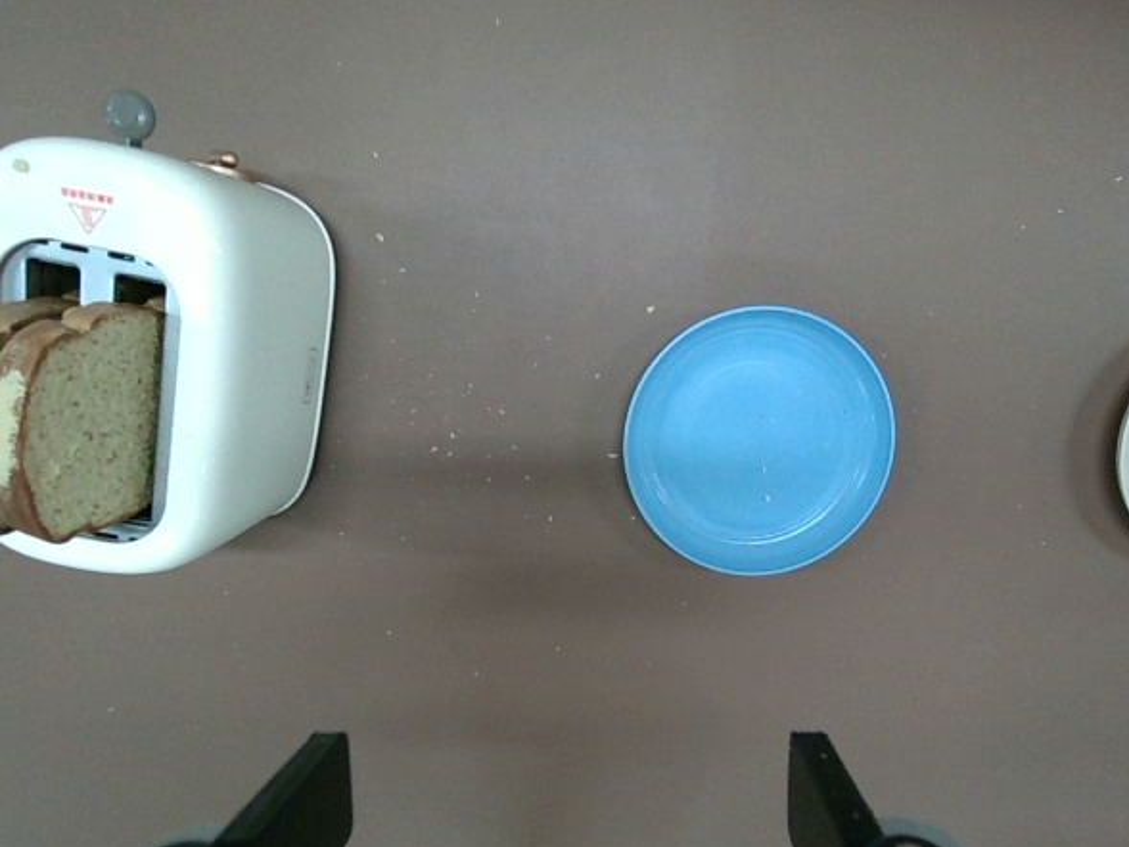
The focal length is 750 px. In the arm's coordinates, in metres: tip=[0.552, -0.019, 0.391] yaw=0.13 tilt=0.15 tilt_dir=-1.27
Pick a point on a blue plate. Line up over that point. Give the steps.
Blue plate: pixel (760, 420)
Spot straight below the gripper: (590, 422)
Error right in the picture: about 0.125 m
Error up in the picture: about 0.000 m
Picture right, in the arm's axes = (cos(yaw), sin(yaw)) = (cos(0.13), sin(0.13)) = (0.992, 0.130)
Picture up, in the arm's axes = (-sin(yaw), cos(yaw)) = (-0.130, 0.992)
Move = error right * picture right + error up * picture up = 0.125 * (0.992, 0.130) + 0.000 * (-0.130, 0.992) = (0.124, 0.016) m
Target = tip + move = (0.552, -0.019) + (0.124, 0.016) = (0.676, -0.003) m
Distance to move = sqrt(0.124^2 + 0.016^2) = 0.125 m
Lined up before moving (within 0.02 m)? 0.125 >= 0.02, so no
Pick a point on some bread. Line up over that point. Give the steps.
Bread: pixel (79, 372)
Spot straight below the gripper: (590, 422)
Error right in the picture: about -0.227 m
Error up in the picture: about 0.067 m
Picture right, in the arm's axes = (cos(yaw), sin(yaw)) = (cos(0.13), sin(0.13)) = (0.992, 0.130)
Picture up, in the arm's axes = (-sin(yaw), cos(yaw)) = (-0.130, 0.992)
Move = error right * picture right + error up * picture up = -0.227 * (0.992, 0.130) + 0.067 * (-0.130, 0.992) = (-0.234, 0.037) m
Target = tip + move = (0.552, -0.019) + (-0.234, 0.037) = (0.318, 0.018) m
Distance to move = sqrt((-0.234)^2 + 0.037^2) = 0.237 m
Lined up before moving (within 0.02 m)? 0.237 >= 0.02, so no
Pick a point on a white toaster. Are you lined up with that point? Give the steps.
White toaster: pixel (117, 223)
Spot straight below the gripper: (590, 422)
Error right in the picture: about -0.225 m
Error up in the picture: about 0.135 m
Picture right, in the arm's axes = (cos(yaw), sin(yaw)) = (cos(0.13), sin(0.13)) = (0.992, 0.130)
Picture up, in the arm's axes = (-sin(yaw), cos(yaw)) = (-0.130, 0.992)
Move = error right * picture right + error up * picture up = -0.225 * (0.992, 0.130) + 0.135 * (-0.130, 0.992) = (-0.241, 0.105) m
Target = tip + move = (0.552, -0.019) + (-0.241, 0.105) = (0.311, 0.086) m
Distance to move = sqrt((-0.241)^2 + 0.105^2) = 0.263 m
Lined up (within 0.02 m)? 0.263 >= 0.02, so no
